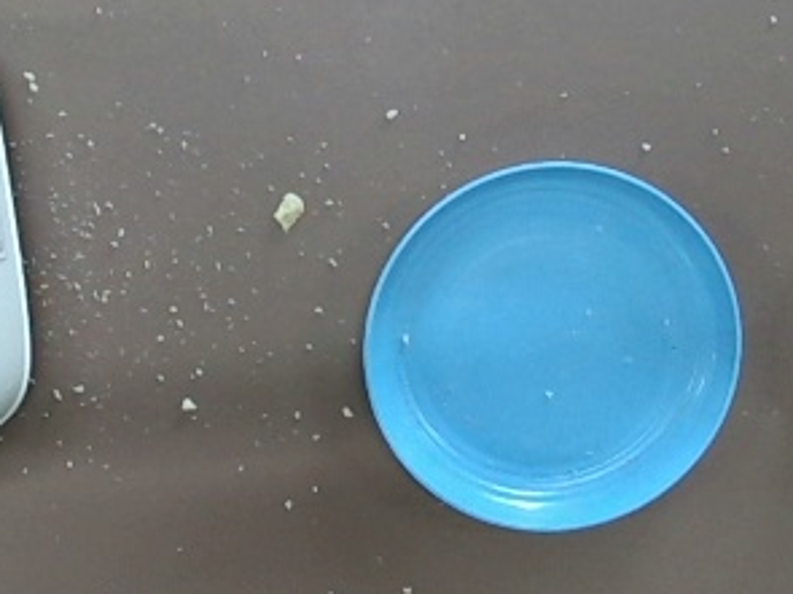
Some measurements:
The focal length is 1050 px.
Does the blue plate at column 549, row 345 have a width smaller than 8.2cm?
No
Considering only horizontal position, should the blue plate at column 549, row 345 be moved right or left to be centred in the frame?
Left
